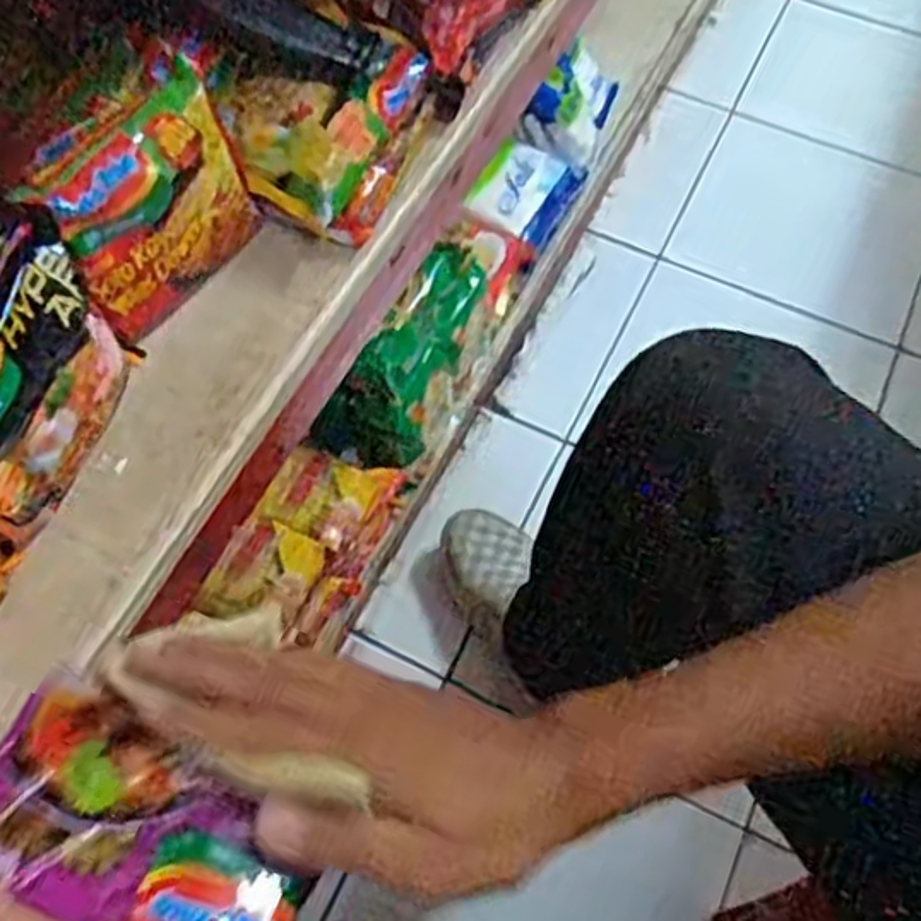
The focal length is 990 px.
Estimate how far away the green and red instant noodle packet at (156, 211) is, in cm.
52.7
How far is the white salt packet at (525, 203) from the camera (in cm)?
108.8
